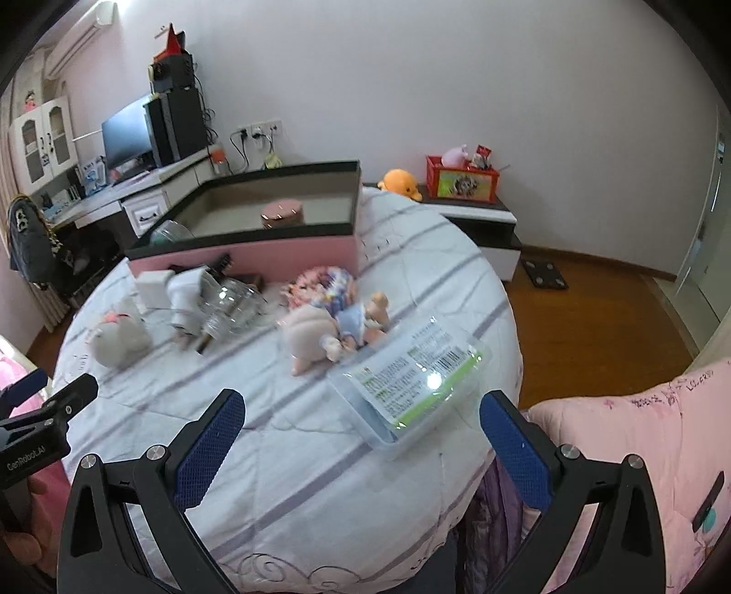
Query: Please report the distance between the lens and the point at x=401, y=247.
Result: Close to 30cm.
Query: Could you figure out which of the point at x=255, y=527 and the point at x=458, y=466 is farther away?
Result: It would be the point at x=458, y=466.
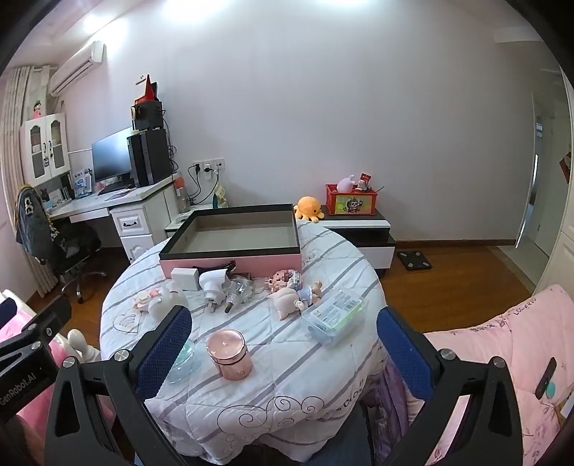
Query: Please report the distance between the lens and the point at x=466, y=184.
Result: Close to 146cm.
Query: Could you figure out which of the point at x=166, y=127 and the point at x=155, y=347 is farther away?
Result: It would be the point at x=166, y=127.
